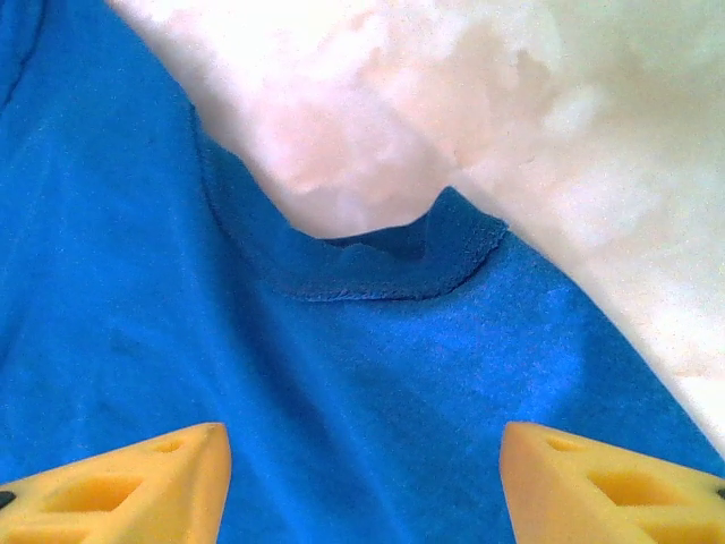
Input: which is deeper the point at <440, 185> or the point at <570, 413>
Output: the point at <440, 185>
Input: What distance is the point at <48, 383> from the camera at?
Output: 24.5 centimetres
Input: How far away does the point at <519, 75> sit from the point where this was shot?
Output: 14.2 centimetres
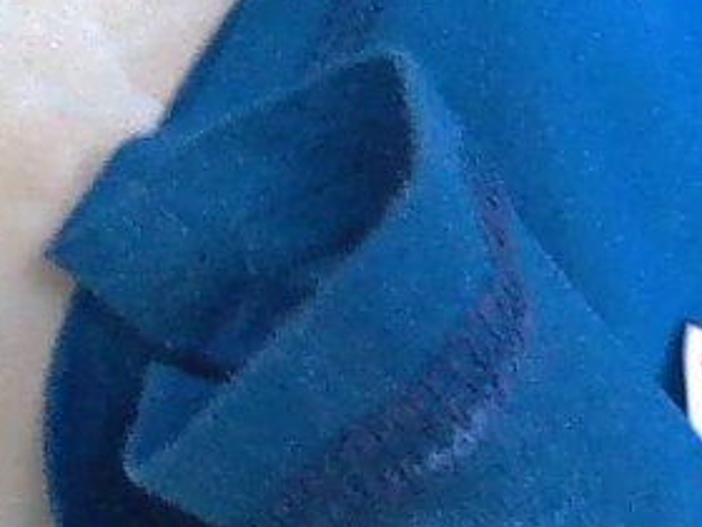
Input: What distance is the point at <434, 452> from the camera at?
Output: 8.8 centimetres
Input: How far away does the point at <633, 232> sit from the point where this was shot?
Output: 13.8 centimetres
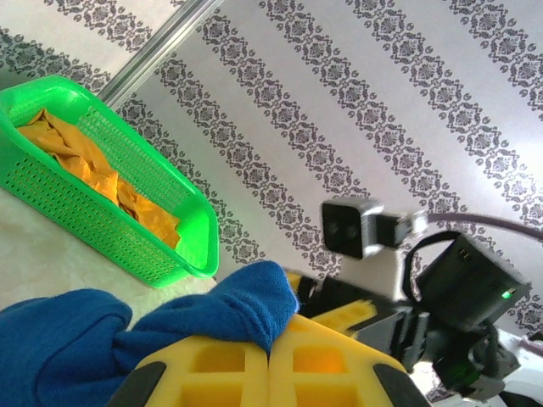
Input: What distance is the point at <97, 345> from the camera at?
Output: 9.2 centimetres
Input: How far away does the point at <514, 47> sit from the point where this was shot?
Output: 62.4 centimetres
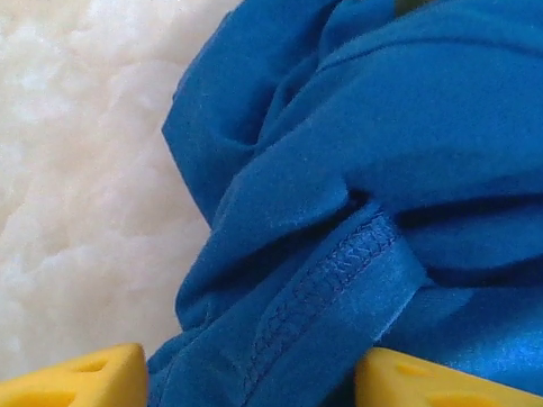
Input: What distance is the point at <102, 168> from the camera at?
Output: 18.3 centimetres
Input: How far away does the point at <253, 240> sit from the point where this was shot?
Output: 9.7 centimetres
